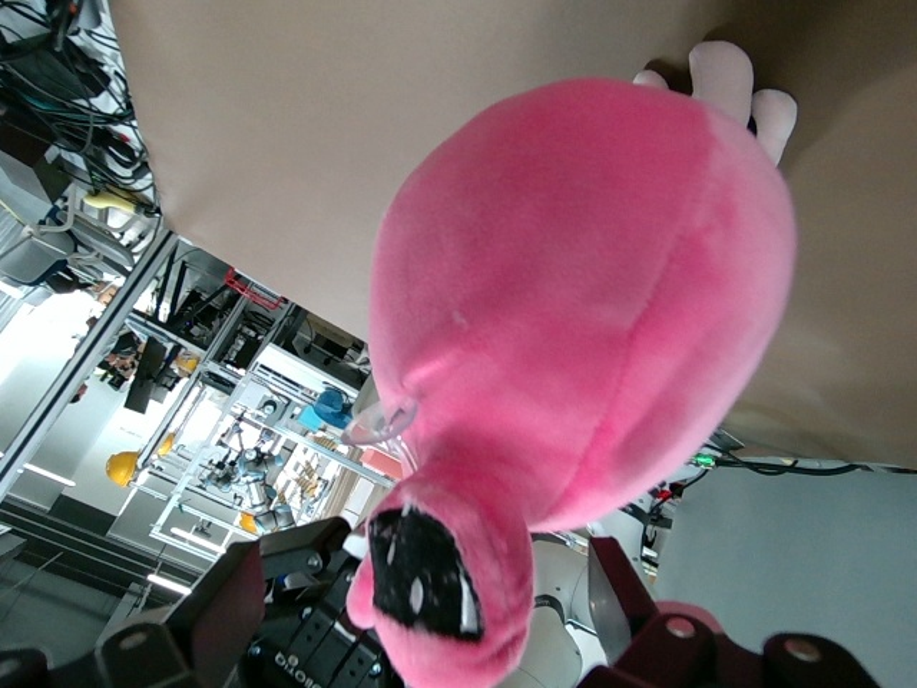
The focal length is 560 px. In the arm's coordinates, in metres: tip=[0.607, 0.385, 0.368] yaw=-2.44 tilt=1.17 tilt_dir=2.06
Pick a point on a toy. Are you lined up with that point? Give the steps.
Toy: pixel (583, 264)
Spot straight below the gripper: (468, 456)
Error right in the picture ≈ 0.008 m
Error up in the picture ≈ 0.021 m
Picture right, in the arm's axes = (cos(yaw), sin(yaw)) = (cos(-2.44), sin(-2.44)) = (-0.764, -0.645)
Picture up, in the arm's axes = (-sin(yaw), cos(yaw)) = (0.645, -0.764)
Move = error right · picture right + error up · picture up = 0.008 · (-0.764, -0.645) + 0.021 · (0.645, -0.764) = (0.007, -0.021) m
Target = tip + move = (0.607, 0.385) + (0.007, -0.021) = (0.614, 0.364) m
Length of the move = √(0.007² + (-0.021)²) = 0.022 m
Lined up (within 0.02 m)? 0.022 ≥ 0.02, so no
